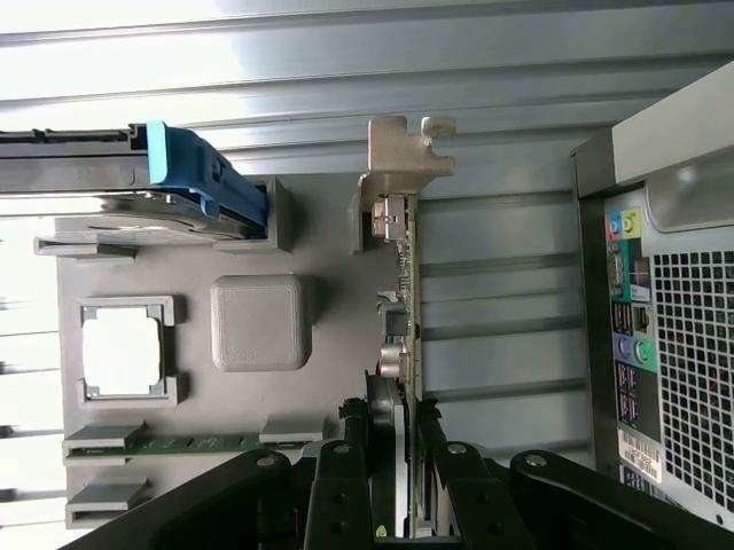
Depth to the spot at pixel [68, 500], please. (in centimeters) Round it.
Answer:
28 centimeters
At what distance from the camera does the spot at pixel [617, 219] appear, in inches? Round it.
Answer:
10 inches
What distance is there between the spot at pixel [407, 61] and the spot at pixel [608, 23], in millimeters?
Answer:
127 millimeters
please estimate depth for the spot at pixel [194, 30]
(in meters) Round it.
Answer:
0.28 meters
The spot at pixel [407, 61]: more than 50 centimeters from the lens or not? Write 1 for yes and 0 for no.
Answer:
0
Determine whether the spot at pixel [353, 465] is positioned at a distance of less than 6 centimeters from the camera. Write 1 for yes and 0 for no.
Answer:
0
